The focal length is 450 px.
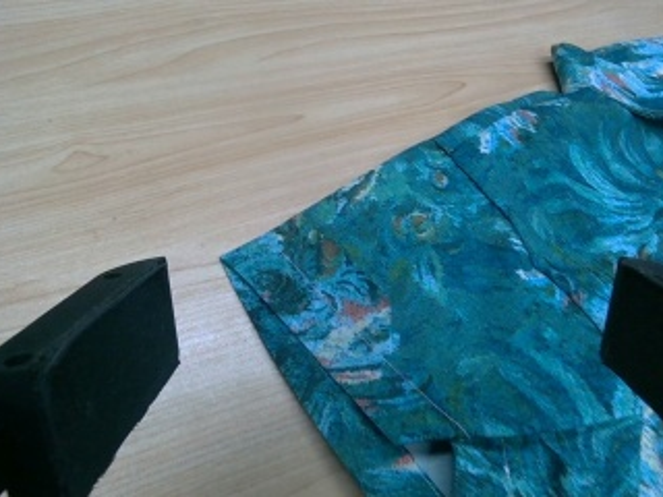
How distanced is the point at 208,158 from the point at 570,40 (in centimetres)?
24.9

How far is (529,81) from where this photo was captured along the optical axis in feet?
0.859

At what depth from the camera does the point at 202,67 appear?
23.9 centimetres

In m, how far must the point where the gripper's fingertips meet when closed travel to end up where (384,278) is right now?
0.071

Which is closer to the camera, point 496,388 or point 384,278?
point 496,388

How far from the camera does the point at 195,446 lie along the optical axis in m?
0.145

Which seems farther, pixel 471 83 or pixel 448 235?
pixel 471 83

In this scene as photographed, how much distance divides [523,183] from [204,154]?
0.150m

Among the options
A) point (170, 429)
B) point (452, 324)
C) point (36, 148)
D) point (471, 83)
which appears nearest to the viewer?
point (170, 429)

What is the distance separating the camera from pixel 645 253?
7.91 inches

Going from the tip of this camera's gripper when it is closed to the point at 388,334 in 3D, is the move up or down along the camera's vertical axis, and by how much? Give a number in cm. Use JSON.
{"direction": "down", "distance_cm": 2.5}

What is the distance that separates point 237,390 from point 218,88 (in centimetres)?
15.4

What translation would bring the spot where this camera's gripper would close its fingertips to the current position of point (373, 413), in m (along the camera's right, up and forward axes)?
(0.001, -0.048, 0.037)

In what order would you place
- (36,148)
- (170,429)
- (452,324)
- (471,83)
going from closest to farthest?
(170,429)
(452,324)
(36,148)
(471,83)

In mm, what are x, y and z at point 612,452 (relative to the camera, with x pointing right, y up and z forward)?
(91, -66, 142)

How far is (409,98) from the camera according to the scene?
24.3 cm

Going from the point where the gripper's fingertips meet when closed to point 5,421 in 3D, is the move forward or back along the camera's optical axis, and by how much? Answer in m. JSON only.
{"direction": "back", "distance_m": 0.055}

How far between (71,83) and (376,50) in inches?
6.39

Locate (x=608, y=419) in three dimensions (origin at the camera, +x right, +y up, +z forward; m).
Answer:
(0.092, -0.057, 0.146)

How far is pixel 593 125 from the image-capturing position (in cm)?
22.7

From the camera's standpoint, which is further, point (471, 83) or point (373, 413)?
point (471, 83)

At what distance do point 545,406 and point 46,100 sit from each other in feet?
0.823

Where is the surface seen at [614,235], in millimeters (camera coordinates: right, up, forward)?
(131, 6, 203)

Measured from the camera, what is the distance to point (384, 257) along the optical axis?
0.616ft

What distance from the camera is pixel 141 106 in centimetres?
21.9

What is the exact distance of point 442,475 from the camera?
142 mm

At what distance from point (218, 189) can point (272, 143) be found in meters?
0.036
